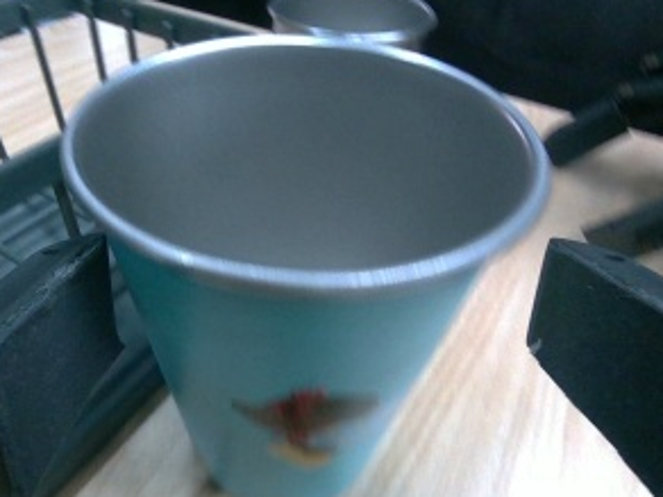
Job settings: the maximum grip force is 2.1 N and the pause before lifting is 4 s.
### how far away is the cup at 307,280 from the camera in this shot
About 6.4 cm.

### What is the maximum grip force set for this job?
2.1 N

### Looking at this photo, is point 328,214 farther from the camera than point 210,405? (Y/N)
Y

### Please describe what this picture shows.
The picture shows a teal metal cup between dark gripper fingers above a light wooden surface, with a dark wire rack to the left and another metal cup behind.

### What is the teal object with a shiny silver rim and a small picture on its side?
A metal cup

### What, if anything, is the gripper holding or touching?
The gripper does not appear to be holding anything, although its open fingers are on either side of the teal cup.

